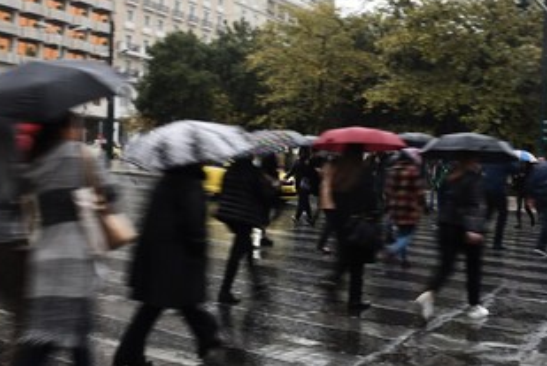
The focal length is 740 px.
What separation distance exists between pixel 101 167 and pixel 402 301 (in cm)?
458

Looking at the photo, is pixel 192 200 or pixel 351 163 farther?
pixel 351 163

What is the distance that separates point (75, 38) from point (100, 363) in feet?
229

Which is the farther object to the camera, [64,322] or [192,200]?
[192,200]

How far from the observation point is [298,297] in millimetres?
8291

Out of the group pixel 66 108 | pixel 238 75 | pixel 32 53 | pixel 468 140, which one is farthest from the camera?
pixel 32 53

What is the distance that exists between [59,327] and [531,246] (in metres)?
11.9

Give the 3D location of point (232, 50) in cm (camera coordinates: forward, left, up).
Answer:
(5295, 282, 939)

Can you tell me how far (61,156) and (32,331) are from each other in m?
0.96

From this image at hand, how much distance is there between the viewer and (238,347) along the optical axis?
6.15 meters

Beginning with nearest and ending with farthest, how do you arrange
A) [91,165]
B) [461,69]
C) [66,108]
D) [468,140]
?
[66,108]
[91,165]
[468,140]
[461,69]

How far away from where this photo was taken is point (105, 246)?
15.3 ft

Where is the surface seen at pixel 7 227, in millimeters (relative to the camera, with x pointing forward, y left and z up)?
(4255, 1460, -244)

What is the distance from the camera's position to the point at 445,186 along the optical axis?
7498 millimetres

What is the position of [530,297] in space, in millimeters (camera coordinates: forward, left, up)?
(8688, -3066, -1375)

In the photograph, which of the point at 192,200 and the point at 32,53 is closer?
the point at 192,200

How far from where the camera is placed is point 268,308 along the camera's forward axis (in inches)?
303

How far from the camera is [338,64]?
3354cm

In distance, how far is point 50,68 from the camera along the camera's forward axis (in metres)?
4.12

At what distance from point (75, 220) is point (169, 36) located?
49707mm

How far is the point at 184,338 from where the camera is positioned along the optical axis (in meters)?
6.40

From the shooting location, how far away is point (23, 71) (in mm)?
4109

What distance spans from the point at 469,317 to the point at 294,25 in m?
30.7
